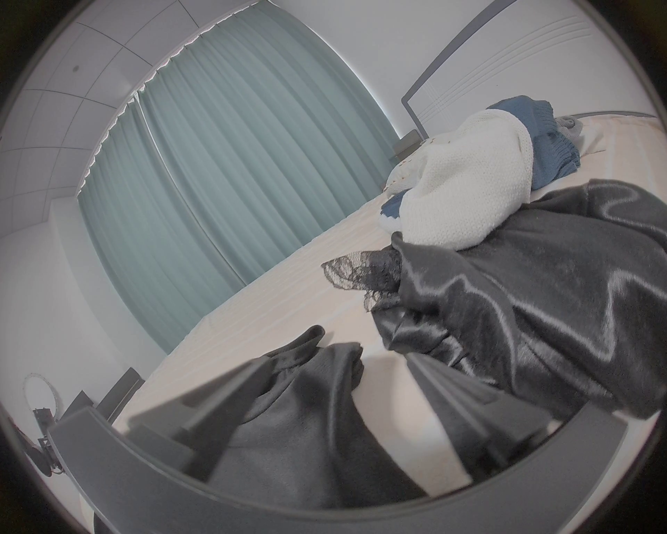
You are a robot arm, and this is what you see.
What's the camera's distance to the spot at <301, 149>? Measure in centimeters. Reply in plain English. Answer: The estimated depth of the spot at <301, 149> from the camera is 115.7 centimeters.
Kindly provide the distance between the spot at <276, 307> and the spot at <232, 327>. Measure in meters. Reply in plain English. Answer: The straight-line distance between the spot at <276, 307> and the spot at <232, 327> is 0.188 meters.
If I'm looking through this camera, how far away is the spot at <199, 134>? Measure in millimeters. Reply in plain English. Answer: From the lens, the spot at <199, 134> is about 1020 millimeters away.
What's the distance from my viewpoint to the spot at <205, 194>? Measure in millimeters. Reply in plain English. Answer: In this image, the depth of the spot at <205, 194> is roughly 1178 millimeters.
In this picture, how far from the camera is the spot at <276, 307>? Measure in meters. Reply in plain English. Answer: The estimated depth of the spot at <276, 307> from the camera is 0.346 meters.
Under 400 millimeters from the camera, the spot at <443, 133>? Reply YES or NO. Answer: NO.
